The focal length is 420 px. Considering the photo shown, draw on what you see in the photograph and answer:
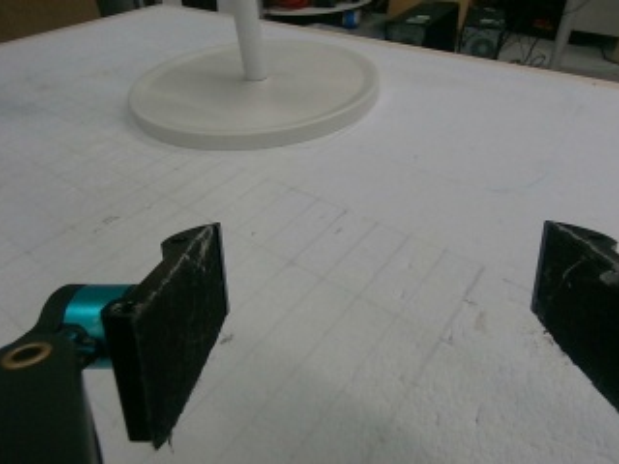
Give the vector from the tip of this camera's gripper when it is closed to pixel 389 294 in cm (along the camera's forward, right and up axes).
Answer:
(7.2, 2.0, -2.1)

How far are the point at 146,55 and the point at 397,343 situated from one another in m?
0.435

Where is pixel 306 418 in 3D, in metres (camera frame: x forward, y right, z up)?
(0.145, -0.001, -0.064)

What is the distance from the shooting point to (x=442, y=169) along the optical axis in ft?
0.843

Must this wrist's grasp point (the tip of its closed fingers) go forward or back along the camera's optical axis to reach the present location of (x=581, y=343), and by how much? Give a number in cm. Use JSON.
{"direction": "back", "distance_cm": 3.2}

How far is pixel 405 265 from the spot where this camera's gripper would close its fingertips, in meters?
0.090

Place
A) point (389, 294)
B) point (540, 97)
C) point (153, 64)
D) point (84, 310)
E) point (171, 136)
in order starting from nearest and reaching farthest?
point (84, 310)
point (389, 294)
point (171, 136)
point (540, 97)
point (153, 64)

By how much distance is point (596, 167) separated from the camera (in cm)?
24.7

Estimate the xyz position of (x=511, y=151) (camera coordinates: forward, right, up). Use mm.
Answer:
(267, 133, 53)

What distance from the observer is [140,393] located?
66 millimetres

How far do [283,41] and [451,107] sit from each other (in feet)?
0.666

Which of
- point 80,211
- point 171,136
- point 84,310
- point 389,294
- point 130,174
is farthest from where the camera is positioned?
point 171,136

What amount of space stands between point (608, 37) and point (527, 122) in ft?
8.003

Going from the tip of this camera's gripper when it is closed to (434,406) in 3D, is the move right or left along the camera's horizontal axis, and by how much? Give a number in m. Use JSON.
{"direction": "right", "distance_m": 0.028}

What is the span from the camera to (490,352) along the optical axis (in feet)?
0.519

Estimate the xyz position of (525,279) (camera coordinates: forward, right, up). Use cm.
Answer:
(18.4, 9.8, -2.2)

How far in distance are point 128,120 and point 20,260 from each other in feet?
0.511

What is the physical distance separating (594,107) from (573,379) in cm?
25.1

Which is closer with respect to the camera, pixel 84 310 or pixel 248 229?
pixel 84 310

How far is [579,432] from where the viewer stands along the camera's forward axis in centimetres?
13.3

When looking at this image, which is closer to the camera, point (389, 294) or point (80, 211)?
point (389, 294)

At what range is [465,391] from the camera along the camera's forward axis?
147 millimetres

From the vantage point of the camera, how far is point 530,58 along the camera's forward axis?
1.979 metres

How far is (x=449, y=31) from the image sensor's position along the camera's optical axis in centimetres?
165.4

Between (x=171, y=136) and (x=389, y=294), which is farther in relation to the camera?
(x=171, y=136)

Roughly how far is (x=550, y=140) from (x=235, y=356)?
24.8 centimetres

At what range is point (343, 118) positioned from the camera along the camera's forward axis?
302 mm
